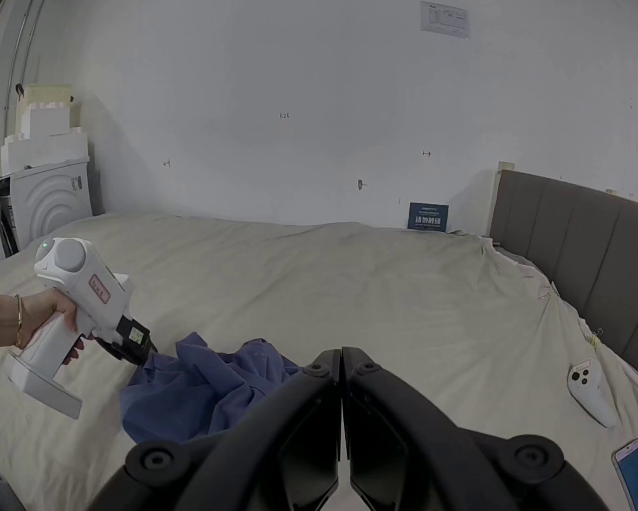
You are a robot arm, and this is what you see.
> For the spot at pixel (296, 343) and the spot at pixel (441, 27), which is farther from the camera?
the spot at pixel (441, 27)
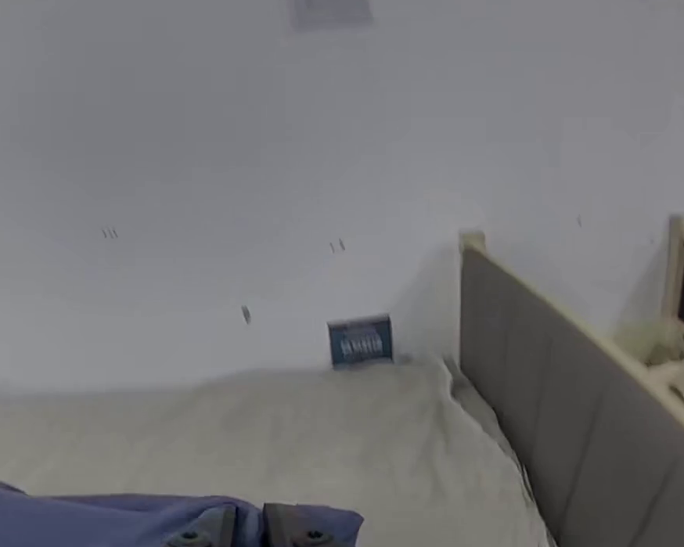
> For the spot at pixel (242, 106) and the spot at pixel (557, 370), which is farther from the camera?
the spot at pixel (242, 106)
